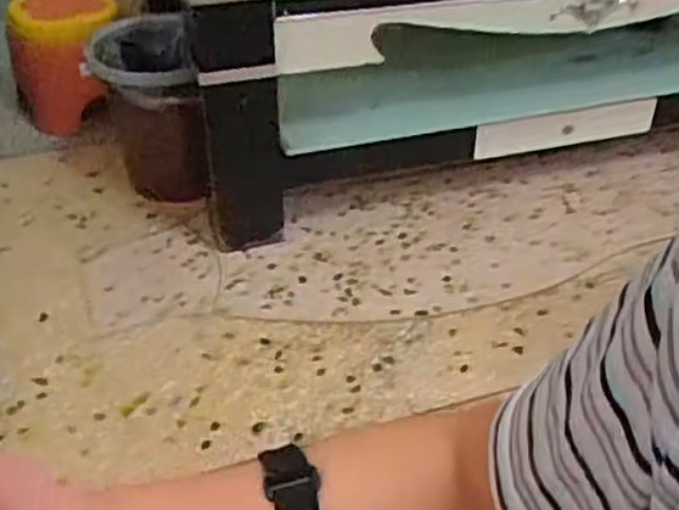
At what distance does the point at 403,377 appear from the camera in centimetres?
126.3

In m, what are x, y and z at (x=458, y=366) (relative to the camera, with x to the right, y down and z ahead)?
(0.187, 0.176, 1.275)

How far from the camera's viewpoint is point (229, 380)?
1.262 m

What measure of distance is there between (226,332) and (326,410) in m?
0.227

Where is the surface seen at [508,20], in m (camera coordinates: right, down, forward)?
(0.276, -0.381, 1.345)

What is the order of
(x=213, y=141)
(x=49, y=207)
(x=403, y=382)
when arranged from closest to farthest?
1. (x=403, y=382)
2. (x=213, y=141)
3. (x=49, y=207)

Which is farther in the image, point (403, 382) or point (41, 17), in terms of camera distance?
point (41, 17)

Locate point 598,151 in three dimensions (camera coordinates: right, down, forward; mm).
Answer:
(527, -209, 1654)

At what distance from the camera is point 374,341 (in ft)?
4.331

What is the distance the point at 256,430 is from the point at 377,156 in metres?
0.546

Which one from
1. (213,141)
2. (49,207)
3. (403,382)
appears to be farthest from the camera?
(49,207)

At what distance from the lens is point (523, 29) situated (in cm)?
137.0

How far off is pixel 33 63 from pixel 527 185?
1060 millimetres

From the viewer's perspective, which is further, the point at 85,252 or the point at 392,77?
the point at 85,252

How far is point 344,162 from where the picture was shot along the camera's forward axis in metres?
1.452

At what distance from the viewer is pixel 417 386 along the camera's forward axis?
49.14 inches

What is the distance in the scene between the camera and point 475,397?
1234mm

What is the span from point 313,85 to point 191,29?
20.8 cm

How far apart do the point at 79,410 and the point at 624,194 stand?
3.594 ft

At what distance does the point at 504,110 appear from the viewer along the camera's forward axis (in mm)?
1459

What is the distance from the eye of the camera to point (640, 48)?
1524mm

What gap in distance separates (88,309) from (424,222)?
61.1 centimetres

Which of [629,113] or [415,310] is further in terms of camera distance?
[629,113]
